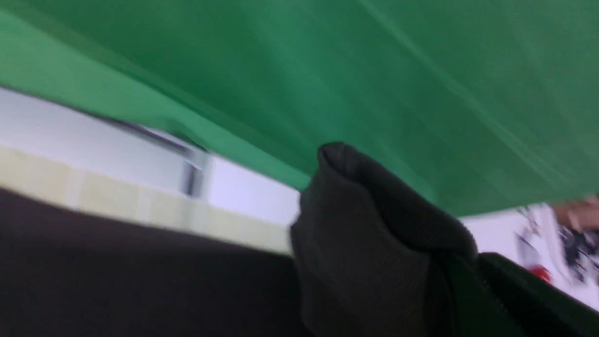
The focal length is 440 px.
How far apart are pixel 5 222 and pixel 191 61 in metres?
0.136

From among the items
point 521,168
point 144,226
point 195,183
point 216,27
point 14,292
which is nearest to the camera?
point 14,292

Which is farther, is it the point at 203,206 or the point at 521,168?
the point at 521,168

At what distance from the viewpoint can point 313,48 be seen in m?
0.264

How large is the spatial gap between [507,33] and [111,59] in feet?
0.763

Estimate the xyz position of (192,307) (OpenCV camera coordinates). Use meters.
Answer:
(-0.068, 0.089, 0.277)

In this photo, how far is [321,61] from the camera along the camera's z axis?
277mm

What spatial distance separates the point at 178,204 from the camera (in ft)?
1.027

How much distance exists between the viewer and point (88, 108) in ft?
0.872

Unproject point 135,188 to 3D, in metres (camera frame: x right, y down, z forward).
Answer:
(-0.108, 0.013, 0.286)

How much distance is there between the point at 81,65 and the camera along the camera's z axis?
258 mm

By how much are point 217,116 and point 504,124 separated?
0.227 meters

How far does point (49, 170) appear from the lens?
0.802ft

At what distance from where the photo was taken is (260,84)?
11.83 inches

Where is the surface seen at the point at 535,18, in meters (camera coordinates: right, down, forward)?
(0.126, -0.081, 0.237)

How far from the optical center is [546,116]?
0.337m

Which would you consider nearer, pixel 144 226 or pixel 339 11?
pixel 339 11

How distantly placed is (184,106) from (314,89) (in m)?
0.093

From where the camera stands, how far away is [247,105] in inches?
12.88

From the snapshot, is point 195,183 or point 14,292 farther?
point 195,183

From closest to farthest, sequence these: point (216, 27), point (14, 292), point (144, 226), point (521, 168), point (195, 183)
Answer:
1. point (14, 292)
2. point (216, 27)
3. point (144, 226)
4. point (195, 183)
5. point (521, 168)

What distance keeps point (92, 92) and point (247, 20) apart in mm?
105

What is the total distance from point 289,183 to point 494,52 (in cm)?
21.9
